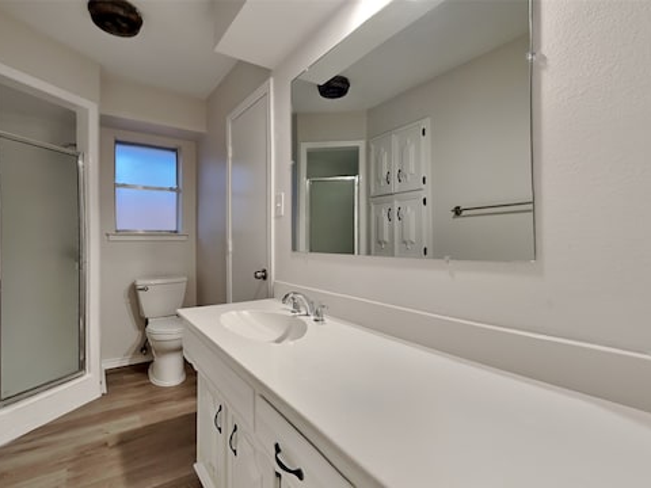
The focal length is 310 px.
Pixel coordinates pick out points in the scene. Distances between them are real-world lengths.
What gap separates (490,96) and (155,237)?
9.13 feet

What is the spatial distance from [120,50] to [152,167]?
1.06m

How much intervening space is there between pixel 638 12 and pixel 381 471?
910 mm

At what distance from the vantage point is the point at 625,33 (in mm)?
642

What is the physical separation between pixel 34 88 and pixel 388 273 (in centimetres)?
231

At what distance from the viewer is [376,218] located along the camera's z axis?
116 cm

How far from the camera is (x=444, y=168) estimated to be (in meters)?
0.95

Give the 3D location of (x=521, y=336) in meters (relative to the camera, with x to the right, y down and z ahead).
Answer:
(0.44, 0.21, 0.75)

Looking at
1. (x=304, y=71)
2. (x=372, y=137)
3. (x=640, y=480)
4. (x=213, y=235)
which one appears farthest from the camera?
(x=213, y=235)

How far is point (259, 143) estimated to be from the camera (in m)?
1.85

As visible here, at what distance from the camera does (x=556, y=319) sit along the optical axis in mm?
716

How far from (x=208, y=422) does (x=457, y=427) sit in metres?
1.11

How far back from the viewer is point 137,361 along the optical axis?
2638 millimetres

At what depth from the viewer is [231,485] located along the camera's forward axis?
3.37ft

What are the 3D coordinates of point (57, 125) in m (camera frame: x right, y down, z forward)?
(-2.22, -0.98, 2.33)

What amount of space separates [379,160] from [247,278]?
1.22m

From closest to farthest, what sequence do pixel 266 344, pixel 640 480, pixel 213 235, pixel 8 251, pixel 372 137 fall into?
pixel 640 480, pixel 266 344, pixel 372 137, pixel 8 251, pixel 213 235

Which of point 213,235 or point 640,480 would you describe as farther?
point 213,235

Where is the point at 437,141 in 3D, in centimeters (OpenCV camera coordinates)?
(33, -31, 97)

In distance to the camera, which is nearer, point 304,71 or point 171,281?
point 304,71

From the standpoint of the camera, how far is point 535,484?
0.40m

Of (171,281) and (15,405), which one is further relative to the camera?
(171,281)

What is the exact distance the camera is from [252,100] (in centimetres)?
191
